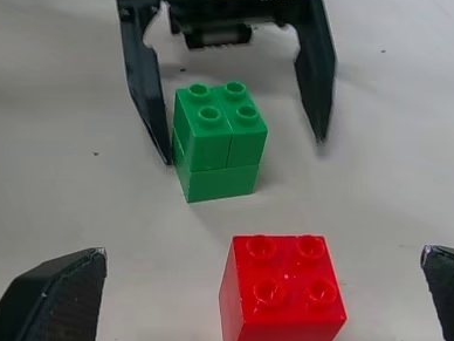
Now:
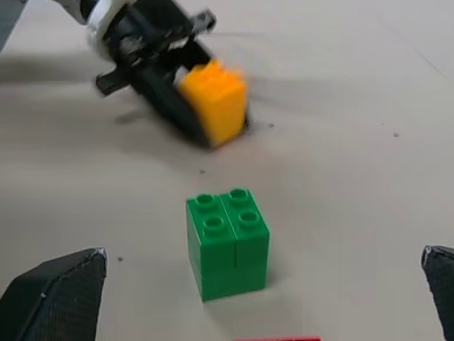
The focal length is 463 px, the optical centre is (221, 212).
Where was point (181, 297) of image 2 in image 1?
[165, 196]
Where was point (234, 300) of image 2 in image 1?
[222, 203]
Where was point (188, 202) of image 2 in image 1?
[179, 91]
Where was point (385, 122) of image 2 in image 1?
[374, 37]
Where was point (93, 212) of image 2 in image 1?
[62, 102]
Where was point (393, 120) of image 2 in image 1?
[382, 35]
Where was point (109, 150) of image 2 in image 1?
[78, 37]
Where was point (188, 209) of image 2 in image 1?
[179, 99]
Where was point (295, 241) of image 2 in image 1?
[284, 148]
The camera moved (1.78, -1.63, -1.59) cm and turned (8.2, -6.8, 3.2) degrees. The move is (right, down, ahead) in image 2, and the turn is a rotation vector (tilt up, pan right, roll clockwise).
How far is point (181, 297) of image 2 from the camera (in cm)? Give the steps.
In image 1: (165, 196)
Lens distortion: small
Without the rotation = (165, 196) rotated by (-8.2, 6.8, -3.2) degrees = (221, 264)
Parallax in x = 221 − 181 = 40 px
Pixels from centre = 221 − 221 = 0 px
Depth = (focal length × move right − pixels from centre × move ahead) ÷ parallax = (463 × 1.78 − 0 × (-1.59)) ÷ 40 = (824.14 − 0) ÷ 40 = 824.14 ÷ 40 = 20.6 cm
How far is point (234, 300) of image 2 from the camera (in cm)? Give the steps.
In image 1: (222, 203)
Lens distortion: small
Without the rotation = (222, 203) rotated by (-8.2, 6.8, -3.2) degrees = (279, 268)
Parallax in x = 279 − 234 = 45 px
Pixels from centre = 279 − 221 = 58 px
Depth = (focal length × move right − pixels from centre × move ahead) ÷ parallax = (463 × 1.78 − 58 × (-1.59)) ÷ 45 = (824.14 − (-92.22)) ÷ 45 = 916.36 ÷ 45 = 20.4 cm
